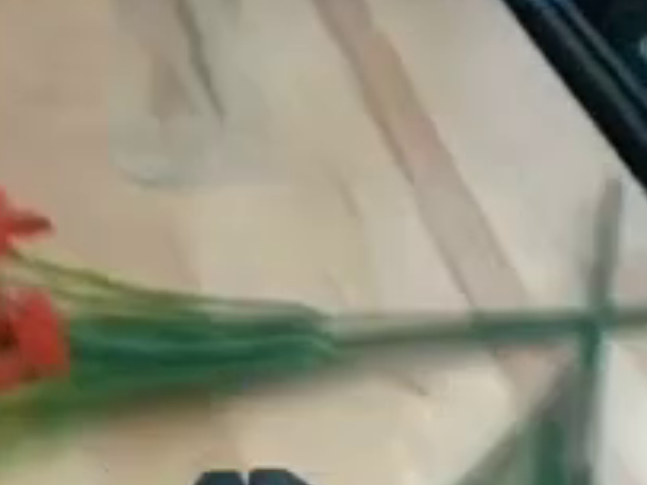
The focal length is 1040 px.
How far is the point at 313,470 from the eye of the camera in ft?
1.088

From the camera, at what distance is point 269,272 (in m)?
0.398

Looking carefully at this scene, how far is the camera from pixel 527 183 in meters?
0.455

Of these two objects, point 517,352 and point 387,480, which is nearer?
point 387,480

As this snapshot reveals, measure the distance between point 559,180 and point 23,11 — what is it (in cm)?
27.5

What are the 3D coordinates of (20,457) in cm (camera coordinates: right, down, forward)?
(-9.8, 7.0, 32.0)

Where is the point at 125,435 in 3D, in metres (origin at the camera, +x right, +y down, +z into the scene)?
(-0.065, 0.064, 0.332)

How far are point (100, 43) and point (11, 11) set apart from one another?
5.8 cm

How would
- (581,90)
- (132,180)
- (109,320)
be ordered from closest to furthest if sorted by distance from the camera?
1. (109,320)
2. (132,180)
3. (581,90)

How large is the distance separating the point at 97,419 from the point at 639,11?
50.8 cm

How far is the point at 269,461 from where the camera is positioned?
333 millimetres

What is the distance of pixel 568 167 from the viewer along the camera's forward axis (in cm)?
46.5

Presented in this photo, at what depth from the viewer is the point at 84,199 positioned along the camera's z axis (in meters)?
0.420

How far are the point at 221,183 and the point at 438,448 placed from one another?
15.2 centimetres

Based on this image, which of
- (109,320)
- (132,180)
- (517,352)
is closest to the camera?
(109,320)

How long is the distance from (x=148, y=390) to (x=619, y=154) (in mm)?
247

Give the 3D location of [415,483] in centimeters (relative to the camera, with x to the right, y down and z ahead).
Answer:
(2.8, 7.6, 33.3)

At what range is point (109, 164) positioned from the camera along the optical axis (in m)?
0.438

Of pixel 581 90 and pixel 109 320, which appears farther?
pixel 581 90

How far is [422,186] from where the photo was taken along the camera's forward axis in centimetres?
44.7

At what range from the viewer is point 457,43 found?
0.534 m

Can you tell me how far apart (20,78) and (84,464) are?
22.9cm

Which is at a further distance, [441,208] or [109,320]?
[441,208]
